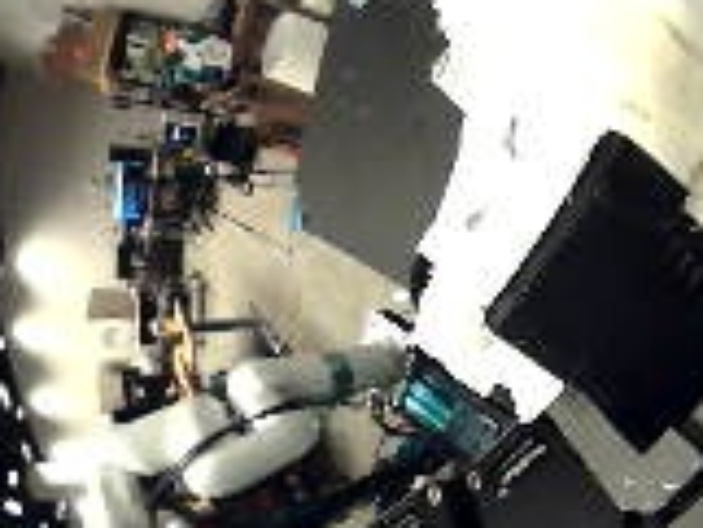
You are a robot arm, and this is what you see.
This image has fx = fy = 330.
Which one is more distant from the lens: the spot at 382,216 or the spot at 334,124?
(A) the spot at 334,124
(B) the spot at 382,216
(A)
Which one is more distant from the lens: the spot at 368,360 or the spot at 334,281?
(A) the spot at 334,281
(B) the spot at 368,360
(A)
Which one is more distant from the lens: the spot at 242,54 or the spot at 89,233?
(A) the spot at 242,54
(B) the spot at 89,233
(B)
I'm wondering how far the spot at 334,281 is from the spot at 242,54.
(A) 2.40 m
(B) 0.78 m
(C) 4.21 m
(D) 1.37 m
(D)
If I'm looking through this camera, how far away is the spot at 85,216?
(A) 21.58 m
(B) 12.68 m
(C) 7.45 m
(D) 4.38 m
(D)
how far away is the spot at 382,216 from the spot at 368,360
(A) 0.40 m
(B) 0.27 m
(B)
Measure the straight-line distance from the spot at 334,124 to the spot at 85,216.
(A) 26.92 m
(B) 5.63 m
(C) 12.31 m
(B)
